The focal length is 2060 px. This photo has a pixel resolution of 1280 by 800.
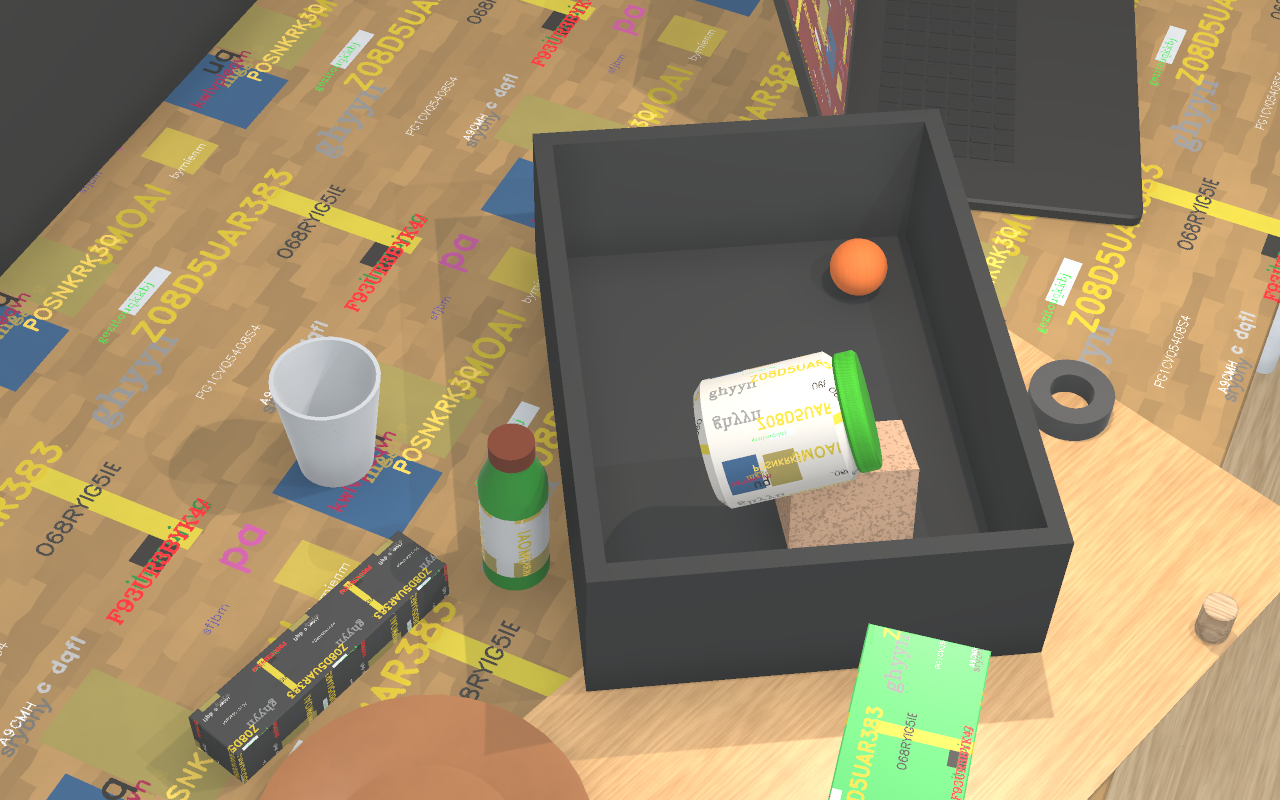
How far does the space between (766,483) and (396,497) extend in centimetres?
28.3

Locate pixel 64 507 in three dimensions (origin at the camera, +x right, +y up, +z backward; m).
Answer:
(-0.396, -0.074, -1.415)

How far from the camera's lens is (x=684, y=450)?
1452 mm

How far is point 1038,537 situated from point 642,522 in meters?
0.284

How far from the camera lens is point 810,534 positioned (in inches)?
54.10

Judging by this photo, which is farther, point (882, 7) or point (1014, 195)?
point (882, 7)

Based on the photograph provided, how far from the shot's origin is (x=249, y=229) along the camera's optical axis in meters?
1.594

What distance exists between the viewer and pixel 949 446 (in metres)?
1.459

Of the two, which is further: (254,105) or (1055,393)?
(254,105)

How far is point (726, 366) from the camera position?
1504 mm

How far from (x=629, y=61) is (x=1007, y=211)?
1.139ft

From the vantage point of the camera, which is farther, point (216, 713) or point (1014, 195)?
point (1014, 195)

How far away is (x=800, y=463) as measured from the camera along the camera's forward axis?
4.202 feet

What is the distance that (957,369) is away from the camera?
1.464m

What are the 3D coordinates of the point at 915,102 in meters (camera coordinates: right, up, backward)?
(0.226, 0.244, -1.687)

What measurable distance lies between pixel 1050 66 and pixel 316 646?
0.815m

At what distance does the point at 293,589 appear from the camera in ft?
4.509

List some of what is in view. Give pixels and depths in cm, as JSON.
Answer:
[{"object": "bottle", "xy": [514, 510], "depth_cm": 131.1}, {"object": "cylinder", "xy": [1216, 618], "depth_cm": 133.7}]
